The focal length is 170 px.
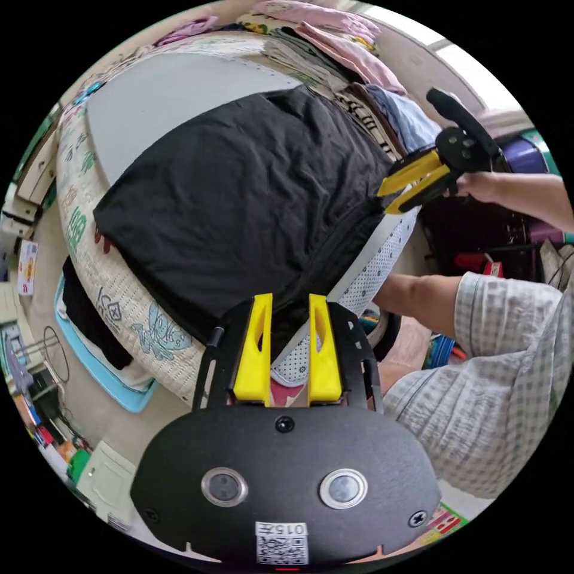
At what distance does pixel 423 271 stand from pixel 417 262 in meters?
0.11

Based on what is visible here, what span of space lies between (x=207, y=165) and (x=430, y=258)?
155.6 cm

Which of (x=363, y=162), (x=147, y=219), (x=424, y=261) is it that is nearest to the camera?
(x=147, y=219)

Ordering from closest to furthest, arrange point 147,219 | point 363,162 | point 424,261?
point 147,219, point 363,162, point 424,261

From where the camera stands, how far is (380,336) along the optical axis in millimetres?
504

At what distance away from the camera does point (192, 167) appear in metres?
0.16

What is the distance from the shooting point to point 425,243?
3.450 ft

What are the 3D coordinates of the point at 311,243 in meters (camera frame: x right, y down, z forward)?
(0.031, -0.066, 0.214)

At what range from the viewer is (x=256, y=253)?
7.63 inches

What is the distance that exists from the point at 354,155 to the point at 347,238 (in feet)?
0.56

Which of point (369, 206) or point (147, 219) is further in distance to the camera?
point (369, 206)

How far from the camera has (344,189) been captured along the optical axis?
226mm

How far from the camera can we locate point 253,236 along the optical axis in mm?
192

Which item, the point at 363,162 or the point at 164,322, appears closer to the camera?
the point at 164,322

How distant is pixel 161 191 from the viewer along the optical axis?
156 millimetres

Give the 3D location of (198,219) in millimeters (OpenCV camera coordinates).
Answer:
(-108, -88, 173)

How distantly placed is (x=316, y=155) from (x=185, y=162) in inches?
7.63

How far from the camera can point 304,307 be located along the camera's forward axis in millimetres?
216

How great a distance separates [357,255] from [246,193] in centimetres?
18.2

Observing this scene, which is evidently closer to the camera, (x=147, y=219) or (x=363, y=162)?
(x=147, y=219)

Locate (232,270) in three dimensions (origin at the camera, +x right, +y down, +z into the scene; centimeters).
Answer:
(-6.4, -2.6, 18.7)

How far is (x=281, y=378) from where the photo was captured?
211 millimetres

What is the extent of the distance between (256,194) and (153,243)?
0.465ft
